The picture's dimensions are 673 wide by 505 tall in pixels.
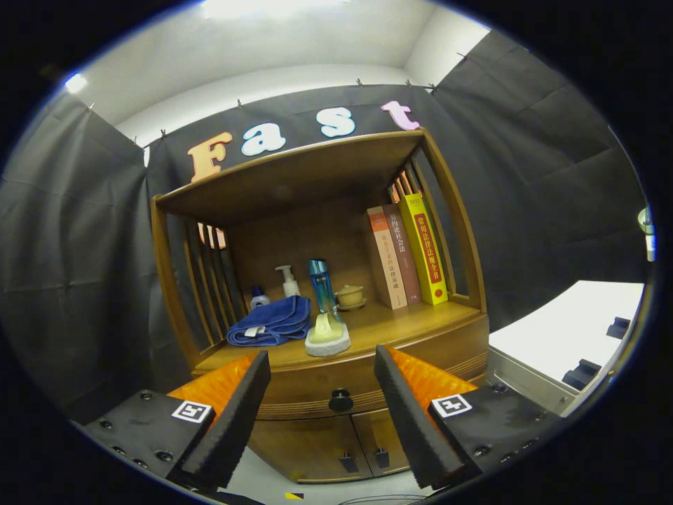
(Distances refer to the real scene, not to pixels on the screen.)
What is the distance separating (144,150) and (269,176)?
5.734ft

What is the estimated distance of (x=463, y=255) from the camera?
1.256 ft

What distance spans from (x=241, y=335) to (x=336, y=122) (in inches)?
57.26

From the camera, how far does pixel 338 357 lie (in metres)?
0.340

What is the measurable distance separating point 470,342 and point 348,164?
1.627ft

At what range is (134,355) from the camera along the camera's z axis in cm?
61.7

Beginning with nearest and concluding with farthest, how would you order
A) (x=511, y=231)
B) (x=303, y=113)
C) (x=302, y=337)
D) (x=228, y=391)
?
(x=228, y=391)
(x=302, y=337)
(x=511, y=231)
(x=303, y=113)

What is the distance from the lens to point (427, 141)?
40.3 centimetres

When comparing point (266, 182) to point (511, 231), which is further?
point (511, 231)

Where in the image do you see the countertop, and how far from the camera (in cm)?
(395,322), 44.2 cm

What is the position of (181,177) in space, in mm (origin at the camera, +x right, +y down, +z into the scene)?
(-1000, -589, 1187)

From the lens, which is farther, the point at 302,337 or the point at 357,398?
the point at 302,337

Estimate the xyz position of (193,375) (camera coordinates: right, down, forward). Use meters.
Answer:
(-0.275, 0.277, 0.323)

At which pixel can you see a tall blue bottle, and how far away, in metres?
[321,284], 0.679 metres

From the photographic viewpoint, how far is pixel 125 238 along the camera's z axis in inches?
31.92

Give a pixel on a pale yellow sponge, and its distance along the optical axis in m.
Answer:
(327, 337), 0.358 m

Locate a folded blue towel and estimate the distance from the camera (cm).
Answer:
(272, 321), 47.9 cm

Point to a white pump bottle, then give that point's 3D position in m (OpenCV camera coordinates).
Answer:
(287,280), at (-0.151, 0.101, 0.700)

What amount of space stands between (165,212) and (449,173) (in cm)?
61.4

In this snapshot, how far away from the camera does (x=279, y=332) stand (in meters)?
0.449

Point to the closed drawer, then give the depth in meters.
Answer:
(310,393), 0.321 meters

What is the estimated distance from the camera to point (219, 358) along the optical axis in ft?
1.288

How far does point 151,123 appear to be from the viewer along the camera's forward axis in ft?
4.283
